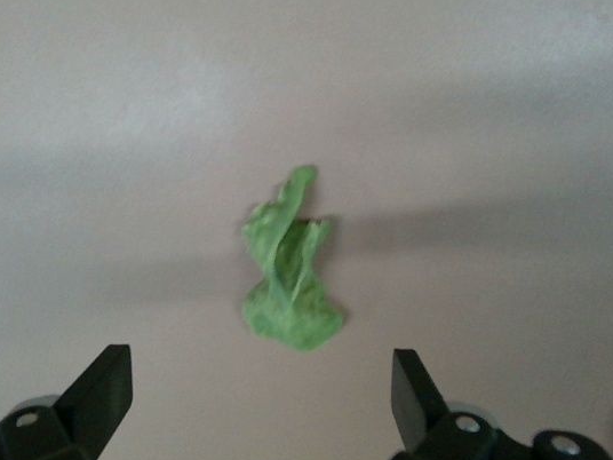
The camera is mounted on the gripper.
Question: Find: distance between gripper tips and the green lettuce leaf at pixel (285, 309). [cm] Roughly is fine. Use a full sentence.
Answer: Measured at the fingertips, my distance to the green lettuce leaf at pixel (285, 309) is 13 cm.

